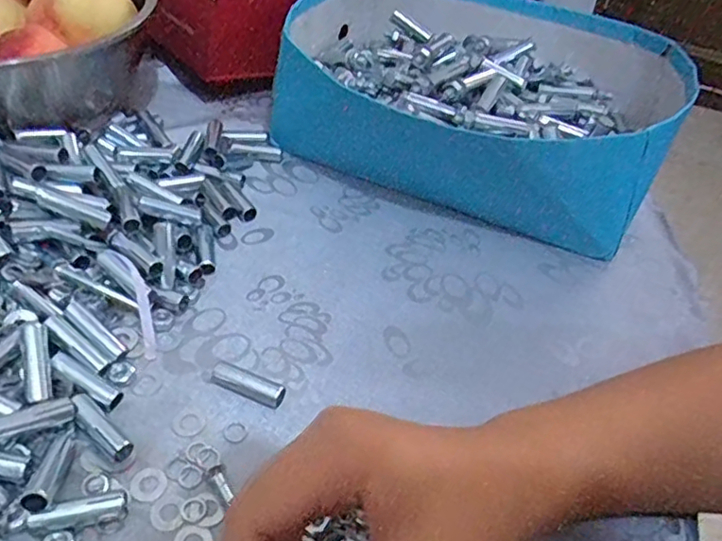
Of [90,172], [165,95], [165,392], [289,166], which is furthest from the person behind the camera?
[165,95]

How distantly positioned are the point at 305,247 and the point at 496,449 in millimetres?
226

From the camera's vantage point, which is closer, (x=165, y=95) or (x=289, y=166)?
(x=289, y=166)

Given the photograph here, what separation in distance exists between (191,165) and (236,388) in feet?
0.66

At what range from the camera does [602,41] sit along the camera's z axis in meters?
0.54

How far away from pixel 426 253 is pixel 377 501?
0.25 metres

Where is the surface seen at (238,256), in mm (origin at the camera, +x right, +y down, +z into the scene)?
(-81, -9, 403)

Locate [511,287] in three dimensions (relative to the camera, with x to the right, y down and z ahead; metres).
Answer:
(0.099, 0.011, 0.402)

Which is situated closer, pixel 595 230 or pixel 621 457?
pixel 621 457

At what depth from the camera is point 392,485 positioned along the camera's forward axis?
19.7cm

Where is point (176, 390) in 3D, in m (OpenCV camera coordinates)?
(-0.097, 0.063, 0.322)

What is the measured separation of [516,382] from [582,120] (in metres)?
0.21

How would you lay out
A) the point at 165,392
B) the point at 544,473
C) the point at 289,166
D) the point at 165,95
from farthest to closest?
the point at 165,95 → the point at 289,166 → the point at 165,392 → the point at 544,473

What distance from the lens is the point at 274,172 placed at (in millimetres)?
477

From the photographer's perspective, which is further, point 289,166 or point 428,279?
point 289,166

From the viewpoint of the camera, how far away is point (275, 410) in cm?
31.8

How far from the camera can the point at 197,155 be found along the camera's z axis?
458 millimetres

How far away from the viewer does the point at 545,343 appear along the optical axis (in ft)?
1.21

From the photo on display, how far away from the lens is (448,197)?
1.484 feet

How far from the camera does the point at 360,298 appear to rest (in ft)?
1.26

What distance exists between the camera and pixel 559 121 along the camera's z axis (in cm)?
43.7

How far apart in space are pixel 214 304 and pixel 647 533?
10.16 inches

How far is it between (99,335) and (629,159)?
33.0 centimetres
